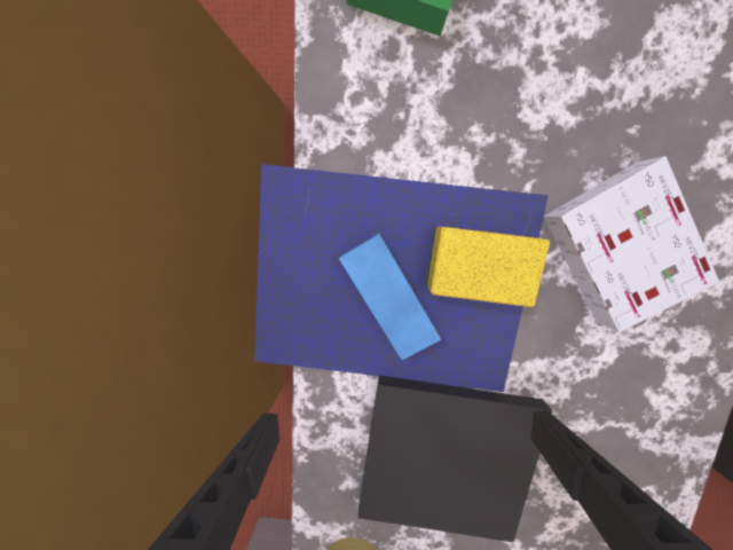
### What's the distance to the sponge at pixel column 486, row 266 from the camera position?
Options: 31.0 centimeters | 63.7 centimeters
31.0 centimeters

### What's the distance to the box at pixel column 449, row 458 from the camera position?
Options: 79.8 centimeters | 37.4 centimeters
37.4 centimeters

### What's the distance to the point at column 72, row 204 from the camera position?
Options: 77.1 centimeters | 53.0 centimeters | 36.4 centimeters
36.4 centimeters

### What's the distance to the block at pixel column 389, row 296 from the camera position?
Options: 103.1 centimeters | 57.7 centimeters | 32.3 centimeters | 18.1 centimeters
32.3 centimeters

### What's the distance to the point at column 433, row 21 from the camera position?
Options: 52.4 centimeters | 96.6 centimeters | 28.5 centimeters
28.5 centimeters

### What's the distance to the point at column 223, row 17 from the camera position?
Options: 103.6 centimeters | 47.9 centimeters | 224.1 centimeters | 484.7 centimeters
103.6 centimeters

